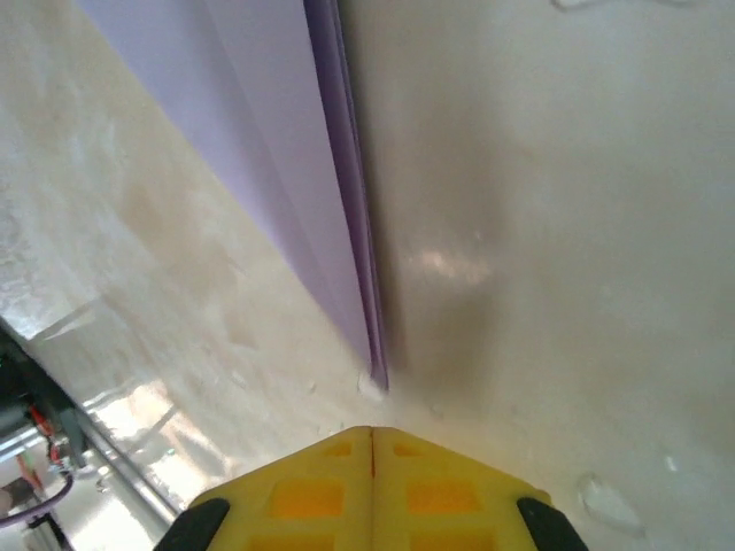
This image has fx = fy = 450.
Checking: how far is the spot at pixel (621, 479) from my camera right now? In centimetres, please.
6.6 cm
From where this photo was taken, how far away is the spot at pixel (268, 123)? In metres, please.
0.084 m
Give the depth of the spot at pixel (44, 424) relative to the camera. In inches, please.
14.5 in
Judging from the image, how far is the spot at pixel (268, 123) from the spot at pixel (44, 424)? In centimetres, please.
40.6 cm
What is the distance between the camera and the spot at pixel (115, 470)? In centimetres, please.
30.9 cm
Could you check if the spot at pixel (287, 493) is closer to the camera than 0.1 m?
yes
